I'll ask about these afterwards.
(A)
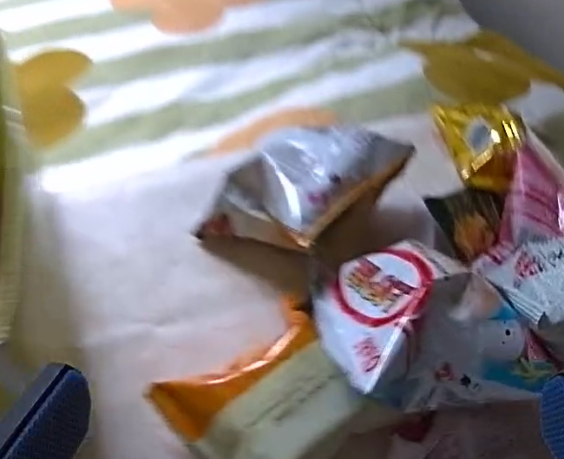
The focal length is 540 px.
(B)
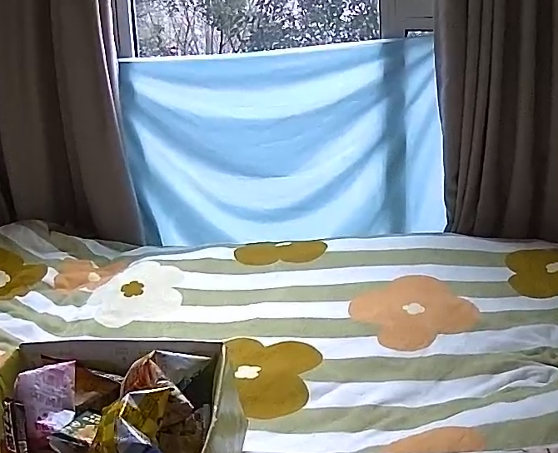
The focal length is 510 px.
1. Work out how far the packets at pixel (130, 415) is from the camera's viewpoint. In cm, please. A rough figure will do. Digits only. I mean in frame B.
41
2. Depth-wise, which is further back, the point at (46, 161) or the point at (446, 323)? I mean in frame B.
point at (46, 161)
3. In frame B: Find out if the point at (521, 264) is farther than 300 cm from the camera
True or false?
false
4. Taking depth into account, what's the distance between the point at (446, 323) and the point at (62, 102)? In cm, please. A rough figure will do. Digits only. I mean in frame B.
141
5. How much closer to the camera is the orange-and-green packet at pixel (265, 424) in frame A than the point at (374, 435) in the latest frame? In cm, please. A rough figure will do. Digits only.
51
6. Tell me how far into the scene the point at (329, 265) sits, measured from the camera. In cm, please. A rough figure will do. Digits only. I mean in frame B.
131
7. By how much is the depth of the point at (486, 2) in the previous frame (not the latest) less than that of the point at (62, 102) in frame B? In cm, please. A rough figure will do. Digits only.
58
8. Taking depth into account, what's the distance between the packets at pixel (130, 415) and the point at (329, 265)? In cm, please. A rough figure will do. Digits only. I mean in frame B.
93
